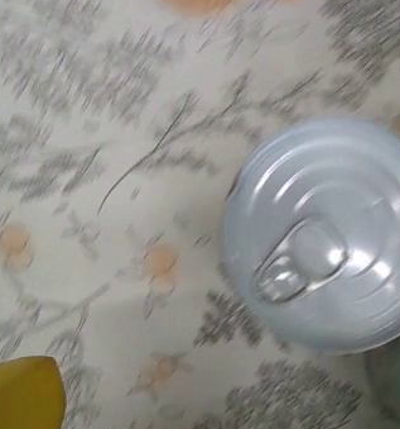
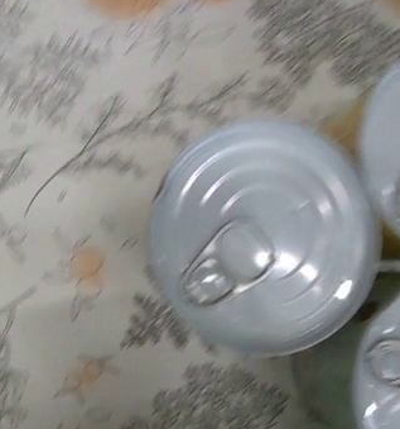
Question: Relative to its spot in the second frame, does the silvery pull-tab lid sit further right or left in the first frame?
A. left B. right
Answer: B. right

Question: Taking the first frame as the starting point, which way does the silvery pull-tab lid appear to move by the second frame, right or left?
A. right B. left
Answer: B. left

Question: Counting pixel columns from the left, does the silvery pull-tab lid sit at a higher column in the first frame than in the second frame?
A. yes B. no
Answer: A. yes

